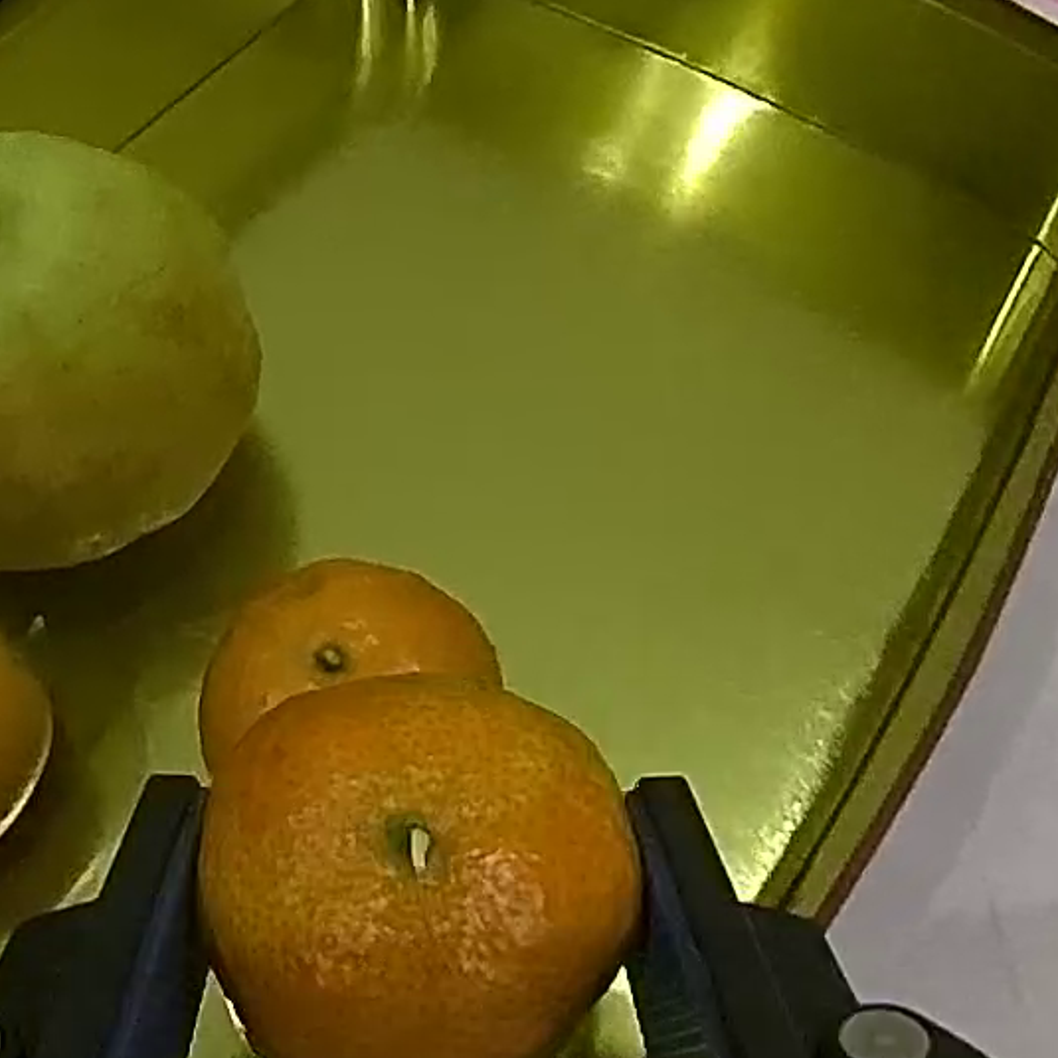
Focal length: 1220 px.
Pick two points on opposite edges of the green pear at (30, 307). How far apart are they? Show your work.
Real size ≈ 5.9 cm
Endpoints: (30, 131), (30, 572)
Size in pixels = 572 - 131 = 441 px
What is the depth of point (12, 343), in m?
0.14
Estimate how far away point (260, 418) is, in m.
0.20
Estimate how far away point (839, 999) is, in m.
0.08
